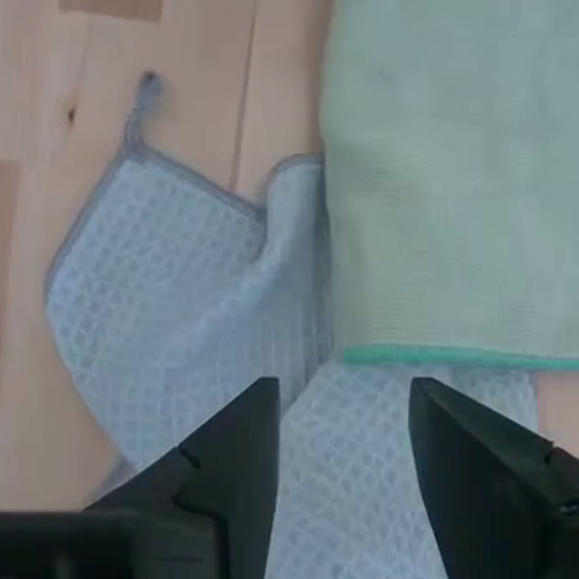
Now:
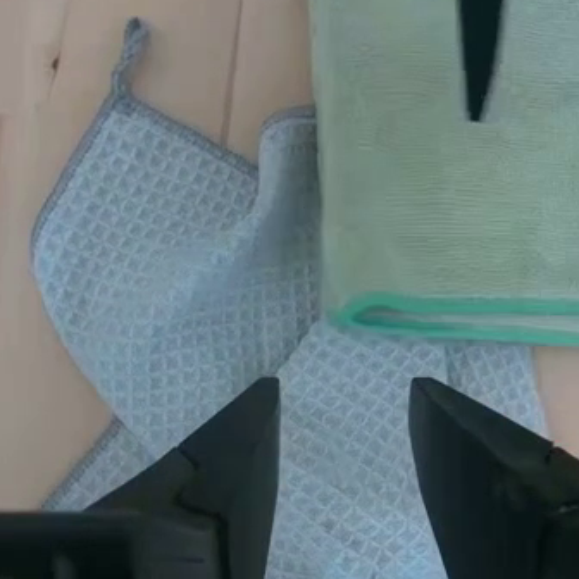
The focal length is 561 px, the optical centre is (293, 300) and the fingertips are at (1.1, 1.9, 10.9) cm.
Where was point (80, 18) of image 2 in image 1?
[96, 70]
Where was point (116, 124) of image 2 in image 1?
[129, 172]
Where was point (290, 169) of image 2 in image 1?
[298, 215]
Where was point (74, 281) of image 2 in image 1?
[87, 324]
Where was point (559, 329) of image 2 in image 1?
[560, 373]
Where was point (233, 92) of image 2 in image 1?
[242, 140]
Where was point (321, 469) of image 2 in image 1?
[328, 512]
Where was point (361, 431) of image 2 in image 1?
[368, 473]
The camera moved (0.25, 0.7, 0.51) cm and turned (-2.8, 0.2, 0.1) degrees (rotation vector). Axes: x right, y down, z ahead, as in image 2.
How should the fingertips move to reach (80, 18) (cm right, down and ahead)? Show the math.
Match in image 1: (96, 70)
Lens distortion: small, but the point shifts too little to triangulate reliably
Depth ~ 24.2 cm
Right of the camera ~ -9.3 cm
Down from the camera ~ -12.3 cm
Offset = (right, down, depth) - fingertips = (-9.3, -12.3, 24.2) - (1.1, 1.9, 10.9) = (-10.4, -14.2, 13.3) cm
If I closed now, would that point be between the fingertips? no
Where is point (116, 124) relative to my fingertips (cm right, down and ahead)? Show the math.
Match in image 1: (129, 172)
Lens distortion: small
Without the rotation = (129, 172) rotated by (2.8, -0.2, -0.1) degrees = (125, 143)
Disparity in y = 143 - 124 = 19 px
Pixels from centre = 143 - 300 = -157 px
Depth = (focal length * move down - pixels from centre * move ahead) / disparity = (561 * 0.7 - (-157) * 0.51) / 19 = (392.7 - (-80.07)) / 19 = 472.77 / 19 = 24.9 cm
Right of the camera = (x - centre x) * depth / focal length = (116 - 293) * 24.9 / 561 = -7.9 cm
Down from the camera = (y - centre y) * depth / focal length = (124 - 300) * 24.9 / 561 = -7.8 cm
Offset = (right, down, depth) - fingertips = (-7.9, -7.8, 24.9) - (1.1, 1.9, 10.9) = (-9.0, -9.7, 14.0) cm
If I closed now, would that point be between the fingertips? no
